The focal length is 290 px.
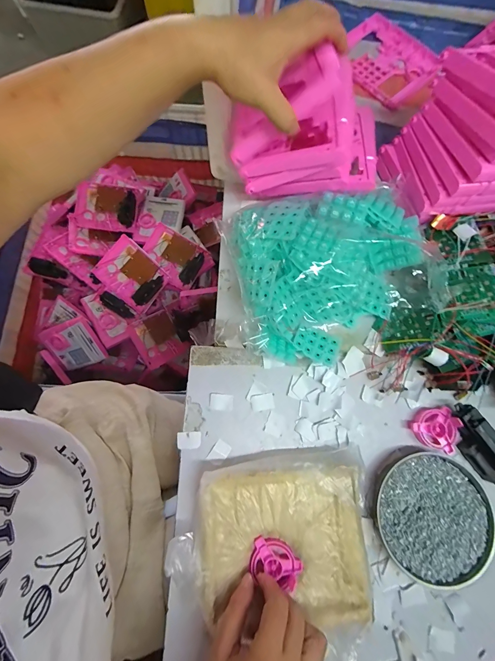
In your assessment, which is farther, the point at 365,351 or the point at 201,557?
the point at 365,351

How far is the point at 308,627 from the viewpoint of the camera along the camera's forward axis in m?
0.272

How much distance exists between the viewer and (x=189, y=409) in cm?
37.5

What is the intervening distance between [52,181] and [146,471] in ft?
1.228

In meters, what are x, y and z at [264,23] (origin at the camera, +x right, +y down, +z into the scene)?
(0.015, -0.271, 0.255)

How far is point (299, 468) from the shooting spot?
0.331 m

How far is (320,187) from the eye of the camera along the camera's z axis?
15.21 inches

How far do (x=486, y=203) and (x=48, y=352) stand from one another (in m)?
0.997

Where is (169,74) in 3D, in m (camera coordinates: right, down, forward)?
(-0.067, -0.219, 0.247)

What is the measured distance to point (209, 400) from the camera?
1.237 ft

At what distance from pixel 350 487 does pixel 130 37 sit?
0.481 metres

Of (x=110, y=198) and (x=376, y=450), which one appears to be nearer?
(x=376, y=450)

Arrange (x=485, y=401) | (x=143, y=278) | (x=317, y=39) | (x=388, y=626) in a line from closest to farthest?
(x=317, y=39) → (x=388, y=626) → (x=485, y=401) → (x=143, y=278)

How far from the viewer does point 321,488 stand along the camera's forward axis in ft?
1.095

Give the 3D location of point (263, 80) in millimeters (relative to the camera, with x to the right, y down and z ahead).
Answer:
(14, -228, 264)

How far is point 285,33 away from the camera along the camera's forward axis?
0.850 ft

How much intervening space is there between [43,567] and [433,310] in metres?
0.464

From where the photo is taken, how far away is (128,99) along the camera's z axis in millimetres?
248

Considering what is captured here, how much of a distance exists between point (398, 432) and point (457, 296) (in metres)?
0.190

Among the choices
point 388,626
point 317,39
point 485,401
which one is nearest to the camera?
point 317,39

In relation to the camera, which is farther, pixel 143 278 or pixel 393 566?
pixel 143 278

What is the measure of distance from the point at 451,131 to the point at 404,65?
0.307m

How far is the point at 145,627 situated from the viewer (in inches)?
14.19
